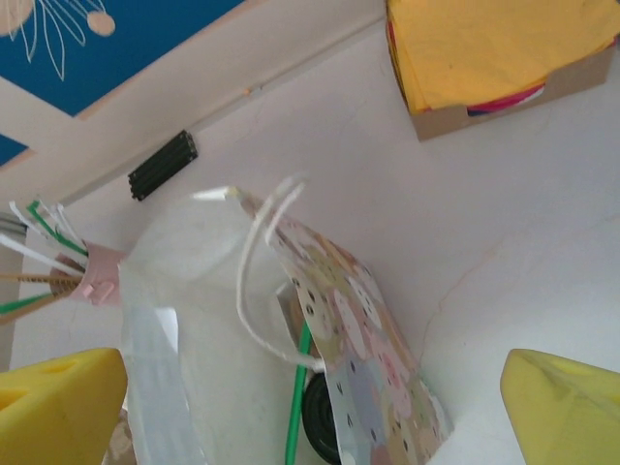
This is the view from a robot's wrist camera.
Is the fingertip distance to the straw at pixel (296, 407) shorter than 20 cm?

no

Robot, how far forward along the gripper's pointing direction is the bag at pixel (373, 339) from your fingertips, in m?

0.146 m from the fingertips.

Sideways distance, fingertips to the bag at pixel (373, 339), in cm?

That's 4.5 cm right.

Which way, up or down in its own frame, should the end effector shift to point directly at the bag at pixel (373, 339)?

The gripper should go down.

